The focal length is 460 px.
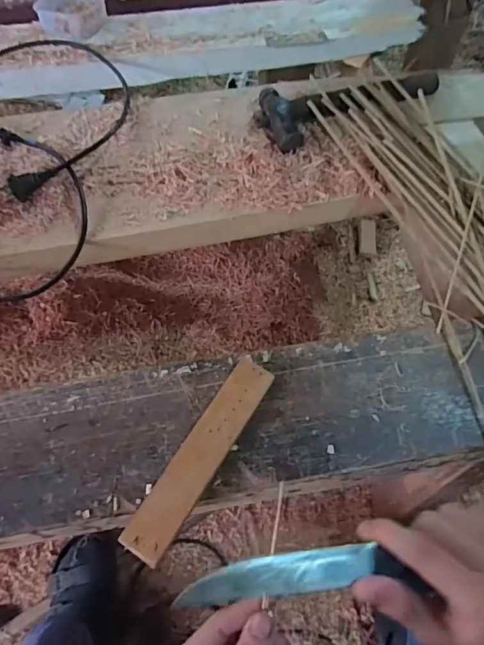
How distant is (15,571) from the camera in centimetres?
79.1

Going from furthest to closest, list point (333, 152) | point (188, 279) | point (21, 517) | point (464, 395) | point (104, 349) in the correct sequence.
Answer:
point (188, 279)
point (104, 349)
point (333, 152)
point (464, 395)
point (21, 517)

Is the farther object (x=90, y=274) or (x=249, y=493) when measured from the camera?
(x=90, y=274)

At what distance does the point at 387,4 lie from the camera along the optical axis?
2.498 ft

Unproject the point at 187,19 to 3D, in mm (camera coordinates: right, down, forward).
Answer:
(-89, -499, 750)

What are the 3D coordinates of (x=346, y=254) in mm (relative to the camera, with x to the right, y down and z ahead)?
(260, -169, 1140)

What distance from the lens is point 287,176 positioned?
1.870 feet

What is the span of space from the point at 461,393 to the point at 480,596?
0.660 ft

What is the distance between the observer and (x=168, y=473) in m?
0.375

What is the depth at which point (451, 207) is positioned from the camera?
50.2cm

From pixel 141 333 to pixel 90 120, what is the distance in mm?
414

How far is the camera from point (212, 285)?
102.3 cm

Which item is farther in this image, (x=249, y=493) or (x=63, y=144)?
(x=63, y=144)

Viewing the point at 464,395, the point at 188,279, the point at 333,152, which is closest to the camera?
the point at 464,395

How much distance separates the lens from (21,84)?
27.77 inches

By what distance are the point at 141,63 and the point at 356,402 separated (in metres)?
0.619

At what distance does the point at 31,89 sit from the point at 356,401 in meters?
0.681

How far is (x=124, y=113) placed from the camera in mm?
625

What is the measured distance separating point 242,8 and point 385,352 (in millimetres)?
654

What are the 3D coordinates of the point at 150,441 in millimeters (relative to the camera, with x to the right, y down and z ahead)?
(-80, 104, 397)

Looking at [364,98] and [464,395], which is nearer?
[464,395]

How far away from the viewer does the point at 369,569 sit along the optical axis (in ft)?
0.898

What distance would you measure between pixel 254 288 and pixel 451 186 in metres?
0.542
